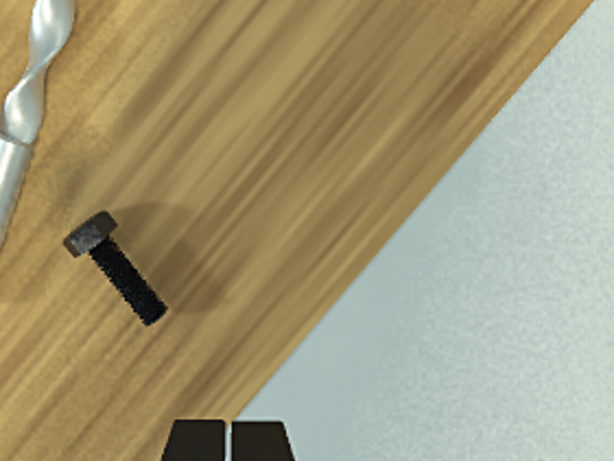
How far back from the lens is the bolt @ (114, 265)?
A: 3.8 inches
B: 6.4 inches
B: 6.4 inches
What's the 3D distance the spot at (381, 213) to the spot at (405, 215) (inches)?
0.3 inches.
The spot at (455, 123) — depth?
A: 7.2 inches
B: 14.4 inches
A: 7.2 inches
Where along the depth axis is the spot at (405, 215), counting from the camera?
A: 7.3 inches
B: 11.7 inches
A: 7.3 inches
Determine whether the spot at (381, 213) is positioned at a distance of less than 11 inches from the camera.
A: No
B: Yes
B: Yes
